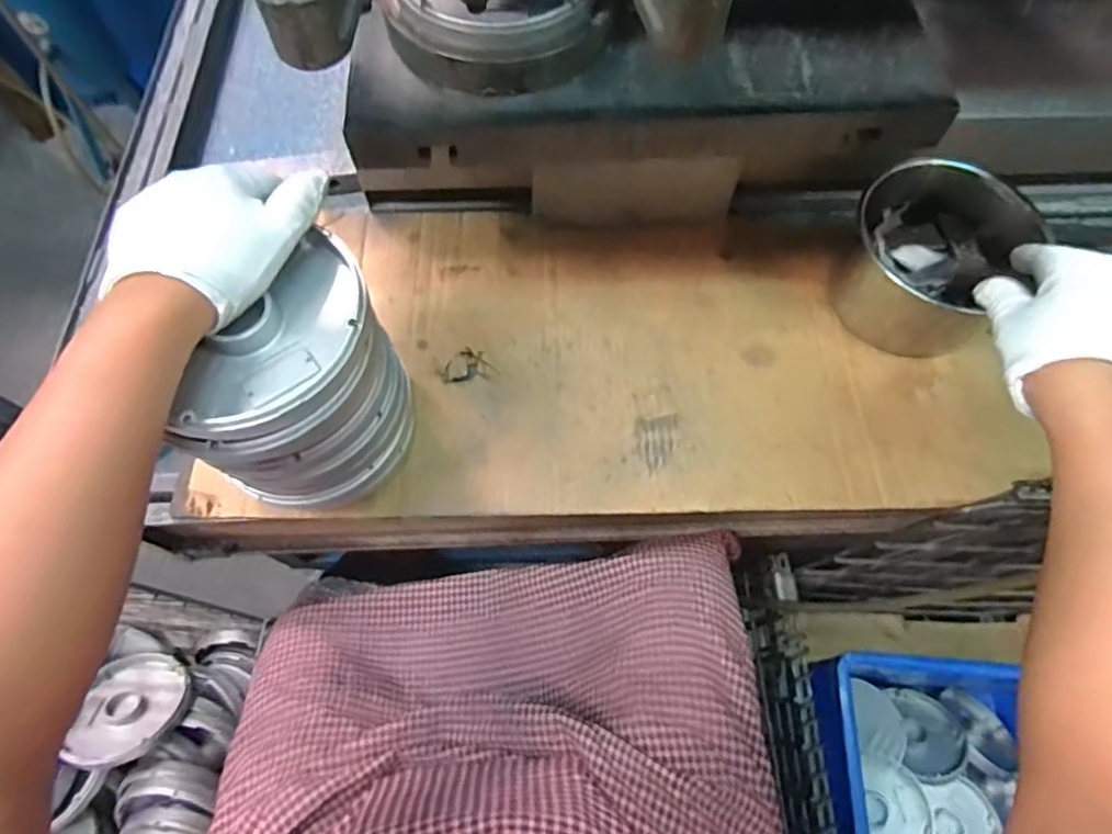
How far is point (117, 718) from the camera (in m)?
0.762
